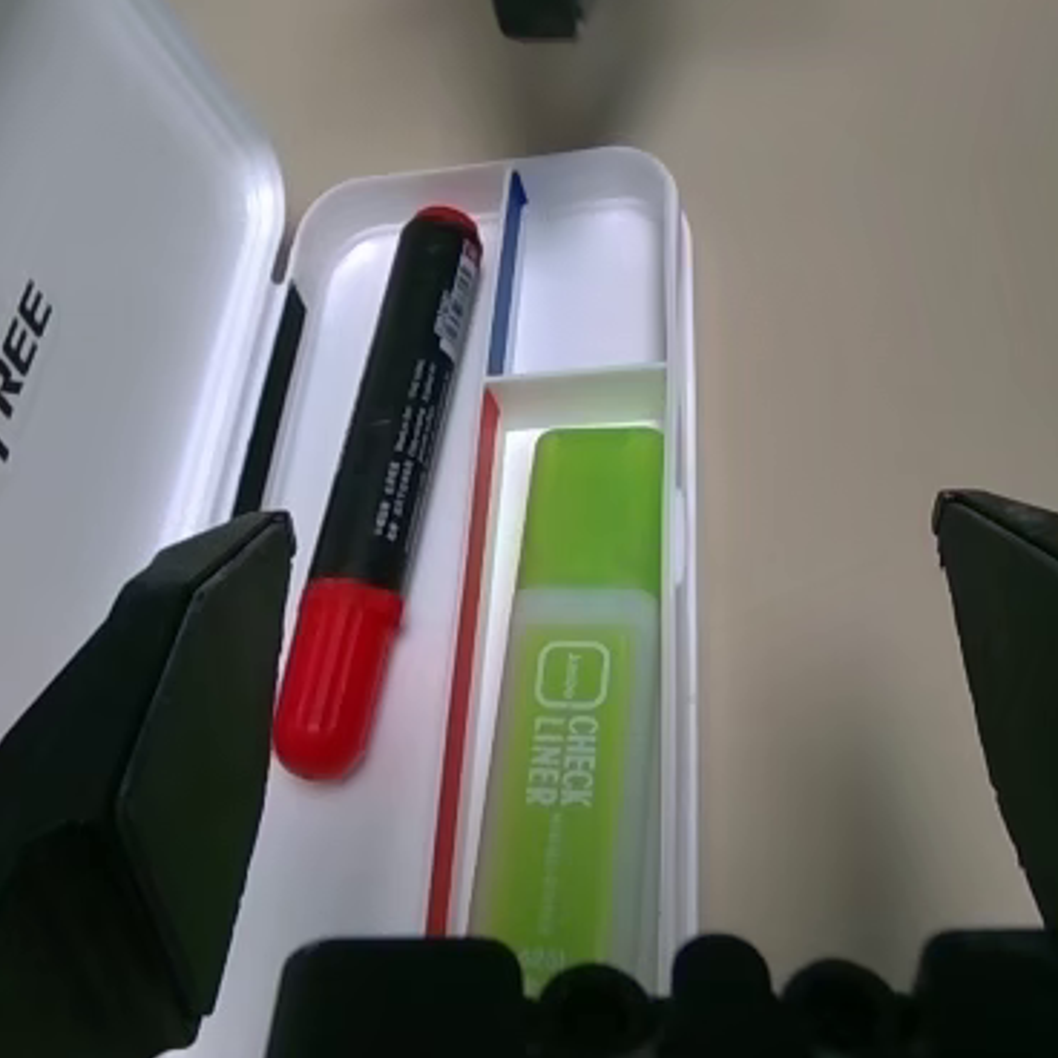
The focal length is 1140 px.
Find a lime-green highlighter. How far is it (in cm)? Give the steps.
Location: (573, 777)
Edges: (502, 708), (657, 713)
Apparent size = sqrt((657 - 502)**2 + (713 - 708)**2) = 155 px
True size ~ 2.5 cm
Depth = focal length * true size / apparent size = 1140 * 2.5 / 155 = 18.4 cm
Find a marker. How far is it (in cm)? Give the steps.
Location: (349, 610)
Edges: (336, 482), (422, 504)
Apparent size = sqrt((422 - 336)**2 + (504 - 482)**2) = 89 px
True size ~ 1.6 cm
Depth = focal length * true size / apparent size = 1140 * 1.6 / 89 = 20.5 cm
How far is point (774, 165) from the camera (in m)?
0.255
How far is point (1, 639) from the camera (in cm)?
17.0
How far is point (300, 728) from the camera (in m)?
0.187
